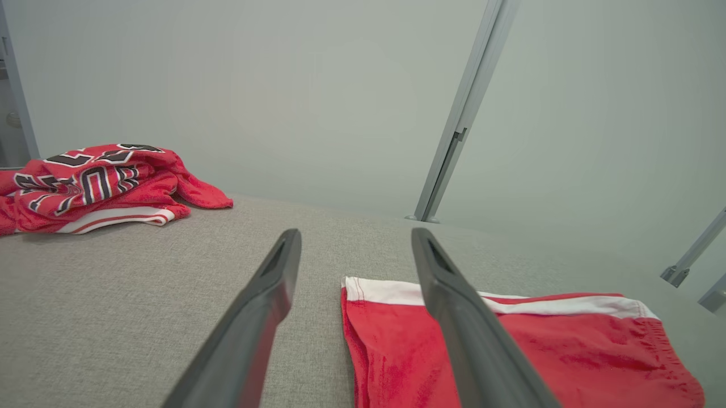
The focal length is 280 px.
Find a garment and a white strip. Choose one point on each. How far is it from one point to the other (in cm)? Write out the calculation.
Garment: at (99, 186), depth ≈ 26.5 cm
White strip: at (150, 214), depth ≈ 31.1 cm
Gap in the image plane ≈ 3.5 cm
Depth gap = 31.1 − 26.5 = 4.6 cm
Distance = √(gap in the image plane² + depth gap²) = √(3.5² + 4.6²) = 5.8 cm
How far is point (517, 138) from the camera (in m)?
0.70
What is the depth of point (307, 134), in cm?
64.8
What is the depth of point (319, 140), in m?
0.66
